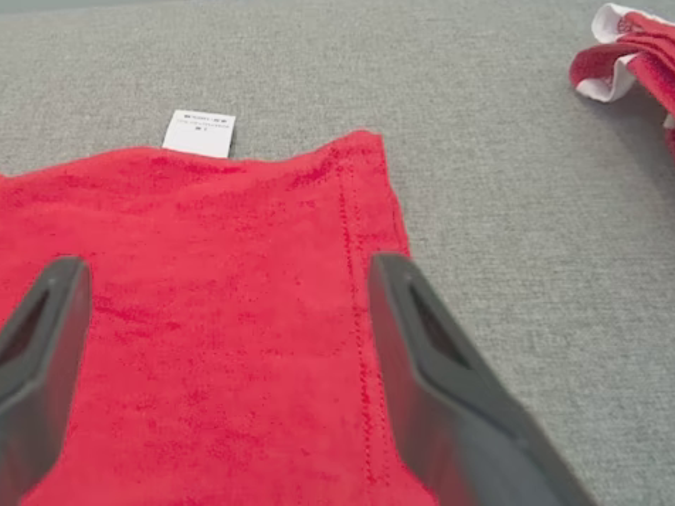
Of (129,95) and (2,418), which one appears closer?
(2,418)

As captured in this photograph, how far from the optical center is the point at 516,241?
25.5 cm

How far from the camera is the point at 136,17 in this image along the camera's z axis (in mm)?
394

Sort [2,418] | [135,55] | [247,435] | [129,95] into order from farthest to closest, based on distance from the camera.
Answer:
[135,55]
[129,95]
[247,435]
[2,418]

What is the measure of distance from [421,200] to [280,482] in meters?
0.121

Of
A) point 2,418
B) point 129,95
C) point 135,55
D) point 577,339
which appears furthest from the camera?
point 135,55

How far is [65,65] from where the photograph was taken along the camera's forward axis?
340 mm

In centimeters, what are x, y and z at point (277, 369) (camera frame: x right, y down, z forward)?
(-1.8, 3.5, 21.2)

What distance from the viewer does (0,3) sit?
69.3 cm

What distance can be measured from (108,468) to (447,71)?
233 mm

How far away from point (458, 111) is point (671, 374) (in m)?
0.136

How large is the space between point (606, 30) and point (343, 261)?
6.23 inches

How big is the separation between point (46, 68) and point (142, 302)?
0.593ft

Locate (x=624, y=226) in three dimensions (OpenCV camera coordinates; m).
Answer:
(0.097, -0.010, 0.262)

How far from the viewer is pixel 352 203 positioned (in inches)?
10.11

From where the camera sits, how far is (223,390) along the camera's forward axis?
20.6 cm

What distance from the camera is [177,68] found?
1.104 feet

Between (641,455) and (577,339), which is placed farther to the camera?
(577,339)

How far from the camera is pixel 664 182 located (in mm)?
279

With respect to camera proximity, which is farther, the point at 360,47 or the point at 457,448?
the point at 360,47

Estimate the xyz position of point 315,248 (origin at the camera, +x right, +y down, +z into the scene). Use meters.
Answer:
(-0.008, -0.001, 0.245)

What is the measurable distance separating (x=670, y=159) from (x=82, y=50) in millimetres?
280

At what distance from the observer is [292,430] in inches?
7.88
